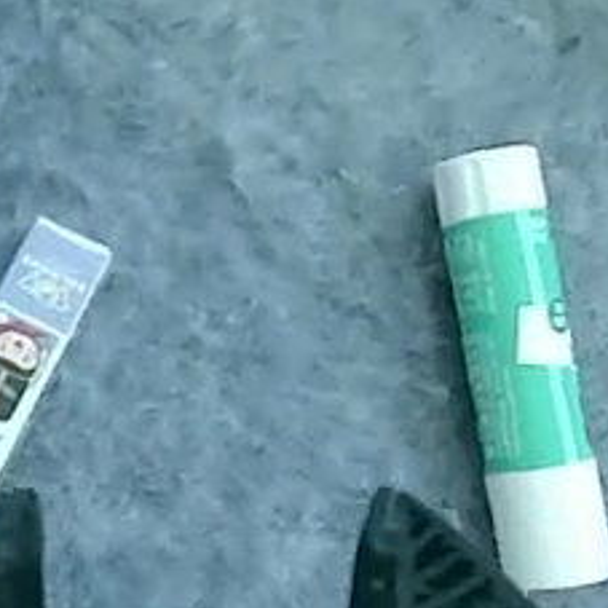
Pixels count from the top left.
Query: will need to grip the green glue stick at pixel x=515, y=368, how wide is it
Round it. Spell it out.
Result: two centimetres
Query: Longest side of the green glue stick at pixel x=515, y=368 — how long? Round it. Spell it out.
Result: eight centimetres
Query: depth of the green glue stick at pixel x=515, y=368
Round it. Spell it out.
Result: twenty-two centimetres
